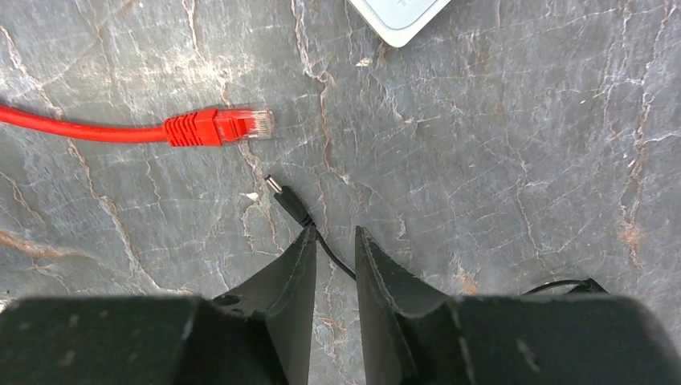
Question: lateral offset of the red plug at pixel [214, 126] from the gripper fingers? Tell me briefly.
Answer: 1.9 in to the left.

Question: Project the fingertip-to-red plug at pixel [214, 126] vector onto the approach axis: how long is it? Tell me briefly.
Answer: 1.0 in along the approach axis.

